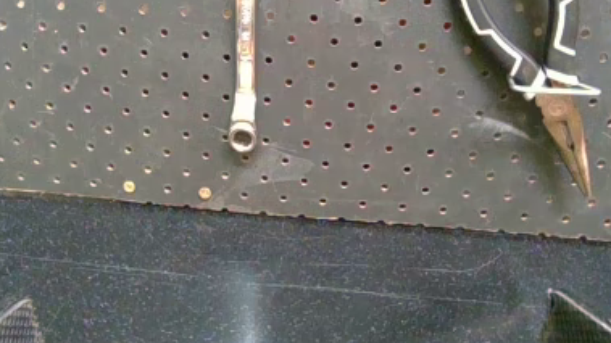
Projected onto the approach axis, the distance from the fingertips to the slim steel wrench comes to 216 mm.
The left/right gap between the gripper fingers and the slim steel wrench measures 36 mm left.
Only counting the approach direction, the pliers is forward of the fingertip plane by 217 mm.
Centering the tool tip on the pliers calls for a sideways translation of 138 mm right.
